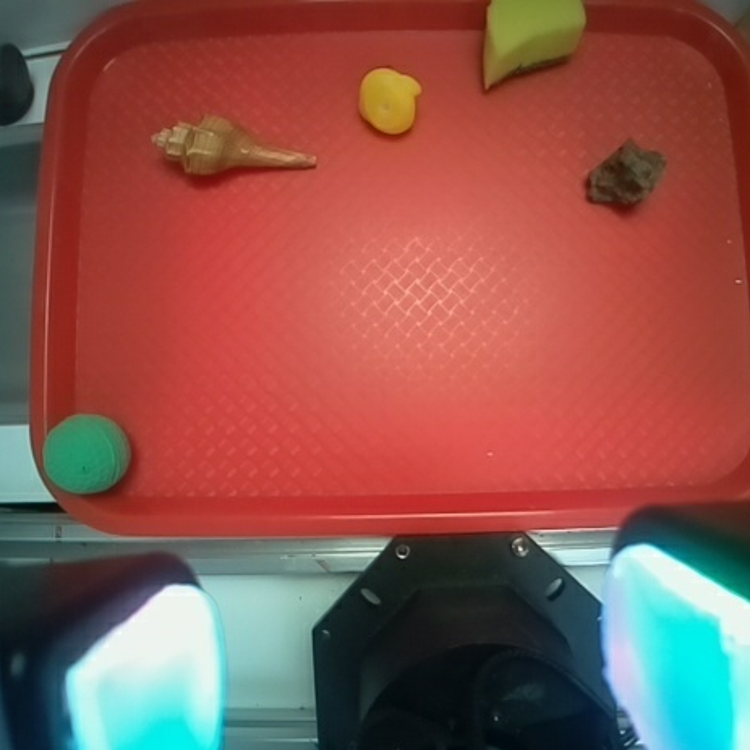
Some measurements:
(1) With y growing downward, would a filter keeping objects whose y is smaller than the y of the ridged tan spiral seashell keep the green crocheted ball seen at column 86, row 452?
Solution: No.
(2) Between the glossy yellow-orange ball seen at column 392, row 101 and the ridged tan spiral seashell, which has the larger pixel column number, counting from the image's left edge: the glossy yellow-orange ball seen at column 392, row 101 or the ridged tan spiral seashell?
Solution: The glossy yellow-orange ball.
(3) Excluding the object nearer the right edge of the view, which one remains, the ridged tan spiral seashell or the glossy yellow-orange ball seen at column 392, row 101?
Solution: The ridged tan spiral seashell.
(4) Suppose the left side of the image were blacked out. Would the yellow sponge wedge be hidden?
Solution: No.
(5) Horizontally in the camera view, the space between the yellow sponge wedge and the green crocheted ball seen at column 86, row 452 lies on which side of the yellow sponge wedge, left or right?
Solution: Left.
